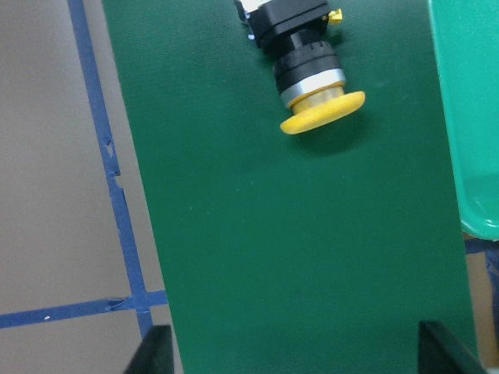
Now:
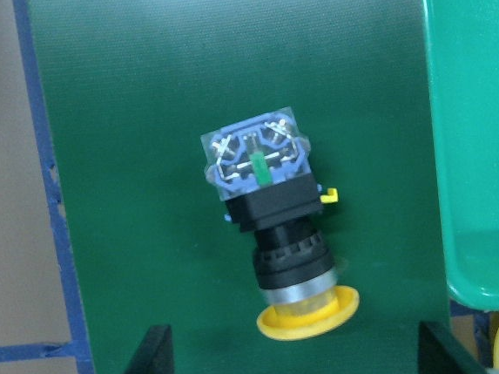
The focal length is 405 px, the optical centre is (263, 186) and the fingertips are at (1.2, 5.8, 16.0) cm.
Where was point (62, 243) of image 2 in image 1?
[119, 209]
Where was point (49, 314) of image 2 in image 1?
[111, 273]
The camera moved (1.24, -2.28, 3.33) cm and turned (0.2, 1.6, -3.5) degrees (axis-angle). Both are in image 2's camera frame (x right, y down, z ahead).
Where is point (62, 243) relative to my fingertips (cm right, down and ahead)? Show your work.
Match in image 1: (119, 209)
Lens distortion: small
Corrected for the turn = (119, 209) rotated by (-0.2, -1.6, 3.5) degrees = (105, 201)
Parallax in x = 105 - 62 = 43 px
Pixels from centre = 105 - 263 = -158 px
Depth = (focal length * move right - pixels from centre * move ahead) / parallax = (405 * 1.24 - (-158) * 3.33) / 43 = (502.2 - (-526.14)) / 43 = 1028.34 / 43 = 23.9 cm
Right of the camera = (x - centre x) * depth / focal length = (62 - 263) * 23.9 / 405 = -11.9 cm
Down from the camera = (y - centre y) * depth / focal length = (243 - 186) * 23.9 / 405 = 3.4 cm
From the fingertips = (right, down, depth) - fingertips = (-11.9, 3.4, 23.9) - (1.2, 5.8, 16.0) = (-13.1, -2.4, 7.9) cm
Between the fingers? no
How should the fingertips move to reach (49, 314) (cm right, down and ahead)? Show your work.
Match in image 1: (111, 273)
Lens distortion: small
Corrected for the turn = (111, 273) rotated by (-0.2, -1.6, 3.5) degrees = (93, 266)
Parallax in y = 266 - 314 = -48 px
Pixels from centre = 266 - 186 = 80 px
Depth = (focal length * move down - pixels from centre * move ahead) / parallax = (405 * (-2.28) - 80 * 3.33) / (-48) = (-923.4 - 266.4) / (-48) = -1189.8 / (-48) = 24.8 cm
Right of the camera = (x - centre x) * depth / focal length = (49 - 263) * 24.8 / 405 = -13.1 cm
Down from the camera = (y - centre y) * depth / focal length = (314 - 186) * 24.8 / 405 = 7.8 cm
From the fingertips = (right, down, depth) - fingertips = (-13.1, 7.8, 24.8) - (1.2, 5.8, 16.0) = (-14.3, 2.0, 8.8) cm
Between the fingers? no
